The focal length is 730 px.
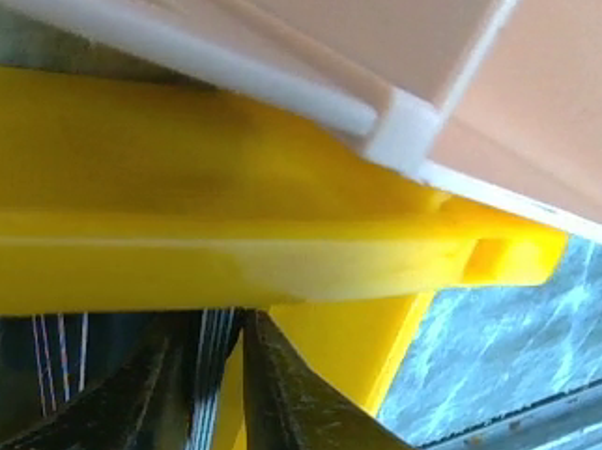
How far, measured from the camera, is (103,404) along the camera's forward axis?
0.090 meters

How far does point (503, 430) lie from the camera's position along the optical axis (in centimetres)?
34.0

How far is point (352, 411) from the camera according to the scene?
3.66 inches

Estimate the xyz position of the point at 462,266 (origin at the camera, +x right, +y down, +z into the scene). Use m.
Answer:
(0.021, 0.005, 0.099)

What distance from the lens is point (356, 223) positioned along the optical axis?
0.287 feet

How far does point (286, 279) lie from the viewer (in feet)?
0.273

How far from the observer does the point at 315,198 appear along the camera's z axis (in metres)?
0.095

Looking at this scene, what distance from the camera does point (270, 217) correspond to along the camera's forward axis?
0.084 m

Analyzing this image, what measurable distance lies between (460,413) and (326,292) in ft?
0.727

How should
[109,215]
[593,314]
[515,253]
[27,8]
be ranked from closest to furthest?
[27,8]
[109,215]
[515,253]
[593,314]

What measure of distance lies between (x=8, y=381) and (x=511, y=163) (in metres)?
0.112

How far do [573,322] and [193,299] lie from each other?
0.825 ft

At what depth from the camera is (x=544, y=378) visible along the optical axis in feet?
1.024

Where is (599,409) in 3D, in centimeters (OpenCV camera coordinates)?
(14.6, 9.1, 37.6)

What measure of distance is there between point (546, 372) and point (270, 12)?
0.852 ft

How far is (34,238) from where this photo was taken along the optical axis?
64 millimetres

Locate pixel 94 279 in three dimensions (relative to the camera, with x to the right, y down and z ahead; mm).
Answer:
(-20, 5, 69)

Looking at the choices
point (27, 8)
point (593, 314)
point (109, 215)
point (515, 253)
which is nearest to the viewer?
point (27, 8)

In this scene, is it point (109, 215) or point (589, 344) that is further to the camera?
point (589, 344)

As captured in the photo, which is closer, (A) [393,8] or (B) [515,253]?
(A) [393,8]

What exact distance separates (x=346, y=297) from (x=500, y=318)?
19.1 centimetres

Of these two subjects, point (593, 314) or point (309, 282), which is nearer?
point (309, 282)

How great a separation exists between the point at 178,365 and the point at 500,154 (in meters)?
0.058
